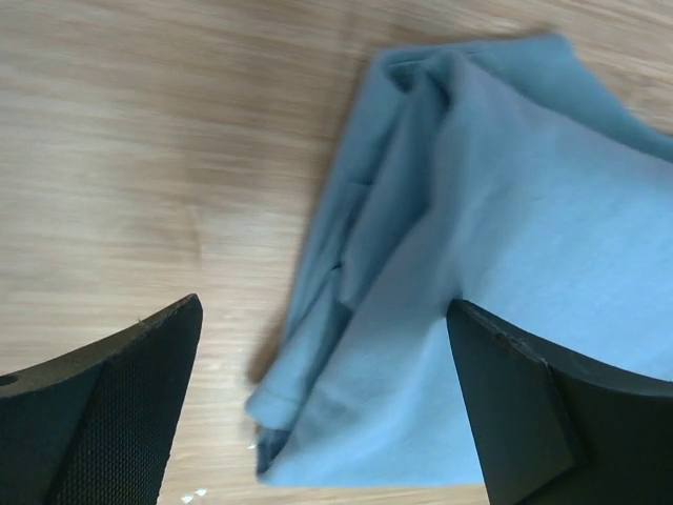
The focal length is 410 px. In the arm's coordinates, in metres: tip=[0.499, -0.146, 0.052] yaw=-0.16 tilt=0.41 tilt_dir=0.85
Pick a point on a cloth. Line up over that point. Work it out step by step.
Cloth: pixel (496, 183)
Spot straight below the gripper: (314, 267)
Gap right in the picture ≈ 0.055 m
Gap up in the picture ≈ 0.043 m
Picture right, in the arm's axes = (cos(yaw), sin(yaw)) = (cos(-0.16), sin(-0.16)) = (0.987, -0.159)
Picture up, in the arm's axes = (-sin(yaw), cos(yaw)) = (0.159, 0.987)
Move = gap right * picture right + gap up * picture up = 0.055 * (0.987, -0.159) + 0.043 * (0.159, 0.987) = (0.061, 0.034) m
New position = tip + move = (0.499, -0.146) + (0.061, 0.034) = (0.560, -0.112) m
Distance to move = sqrt(0.061^2 + 0.034^2) = 0.070 m
Lined up before the move (within 0.02 m)? 0.070 >= 0.02, so no
